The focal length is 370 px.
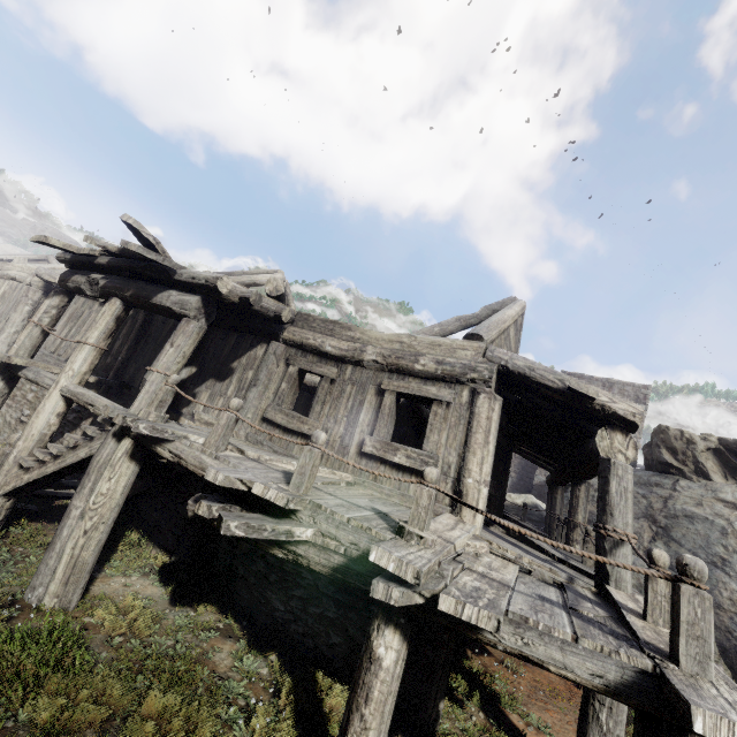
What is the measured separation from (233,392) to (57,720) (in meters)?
5.53

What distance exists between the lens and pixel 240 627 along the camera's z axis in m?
6.02

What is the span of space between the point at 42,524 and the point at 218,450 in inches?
211

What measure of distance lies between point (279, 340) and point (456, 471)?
4758mm

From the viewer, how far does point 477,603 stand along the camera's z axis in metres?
3.01

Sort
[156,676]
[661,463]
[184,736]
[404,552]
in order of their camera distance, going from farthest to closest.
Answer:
[661,463] > [156,676] > [184,736] > [404,552]

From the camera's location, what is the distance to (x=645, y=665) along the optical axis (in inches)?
107

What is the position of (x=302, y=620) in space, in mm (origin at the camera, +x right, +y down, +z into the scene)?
(-1077, 4092, 5992)

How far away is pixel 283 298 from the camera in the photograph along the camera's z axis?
852 centimetres

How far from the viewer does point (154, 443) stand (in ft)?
17.5

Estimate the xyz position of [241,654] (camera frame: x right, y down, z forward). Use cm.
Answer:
(-182, 409, 527)

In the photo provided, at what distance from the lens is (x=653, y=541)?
12812mm

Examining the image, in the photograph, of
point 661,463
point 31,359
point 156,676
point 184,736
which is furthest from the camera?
point 661,463

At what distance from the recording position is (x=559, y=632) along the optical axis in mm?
2961

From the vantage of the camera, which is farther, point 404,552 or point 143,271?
point 143,271

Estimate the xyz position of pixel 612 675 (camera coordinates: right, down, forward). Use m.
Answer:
(1.83, 2.30, 2.77)

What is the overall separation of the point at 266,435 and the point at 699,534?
14220mm

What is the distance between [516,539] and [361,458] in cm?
374

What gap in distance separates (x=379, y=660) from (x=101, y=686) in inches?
124

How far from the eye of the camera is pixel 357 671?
141 inches

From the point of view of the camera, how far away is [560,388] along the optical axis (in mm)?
5863

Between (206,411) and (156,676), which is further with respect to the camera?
(206,411)

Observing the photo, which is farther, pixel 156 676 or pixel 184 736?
pixel 156 676
